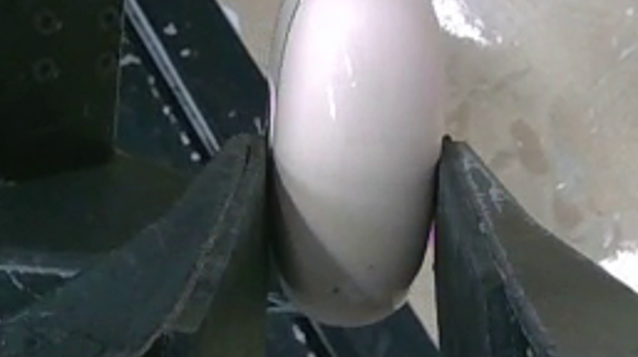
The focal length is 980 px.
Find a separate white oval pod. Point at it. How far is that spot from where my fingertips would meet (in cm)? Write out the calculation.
Where the fingertips would meet: pixel (355, 160), depth ~ 14.9 cm
Separate white oval pod: pixel (358, 58), depth ~ 12.8 cm
Forward = object depth - fingertip depth = 12.8 - 14.9 = -2.1 cm
Right of the fingertips ~ 0.1 cm
Down from the fingertips ~ -1.6 cm
Straight-line distance = sqrt(forward**2 + right**2 + down**2) = sqrt((-2.1)**2 + 0.1**2 + (-1.6)**2) = 2.6 cm
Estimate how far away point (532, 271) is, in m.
0.092
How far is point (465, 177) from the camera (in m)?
0.123
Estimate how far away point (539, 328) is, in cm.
7.6
